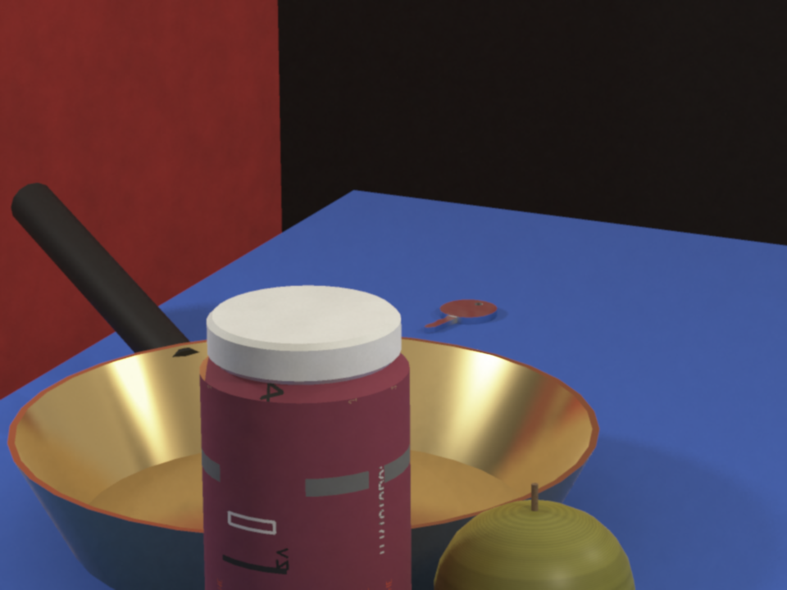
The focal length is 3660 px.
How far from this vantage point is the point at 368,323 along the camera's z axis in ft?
4.192

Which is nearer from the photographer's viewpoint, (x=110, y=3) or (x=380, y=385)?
(x=380, y=385)

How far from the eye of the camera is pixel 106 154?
2404mm

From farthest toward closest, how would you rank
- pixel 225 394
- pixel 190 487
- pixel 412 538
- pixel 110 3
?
pixel 110 3 > pixel 190 487 > pixel 412 538 > pixel 225 394

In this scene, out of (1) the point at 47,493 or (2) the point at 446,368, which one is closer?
(1) the point at 47,493

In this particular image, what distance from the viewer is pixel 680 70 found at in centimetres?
341.7

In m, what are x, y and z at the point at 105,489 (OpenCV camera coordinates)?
(-0.121, 0.082, 1.535)

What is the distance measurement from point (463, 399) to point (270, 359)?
1.053 ft

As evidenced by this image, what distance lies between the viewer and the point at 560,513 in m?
1.333

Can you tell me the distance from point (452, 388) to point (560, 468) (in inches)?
3.71

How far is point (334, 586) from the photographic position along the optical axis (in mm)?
1282

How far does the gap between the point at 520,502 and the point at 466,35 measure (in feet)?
7.160

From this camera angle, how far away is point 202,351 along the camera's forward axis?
1.588 meters

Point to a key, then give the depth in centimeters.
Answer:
(463, 314), 175.3 centimeters

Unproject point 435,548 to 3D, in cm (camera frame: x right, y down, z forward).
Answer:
(1.6, 9.7, 139.6)

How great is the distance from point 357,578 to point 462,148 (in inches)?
89.36

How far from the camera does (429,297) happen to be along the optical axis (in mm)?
1789

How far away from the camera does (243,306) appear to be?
4.253ft
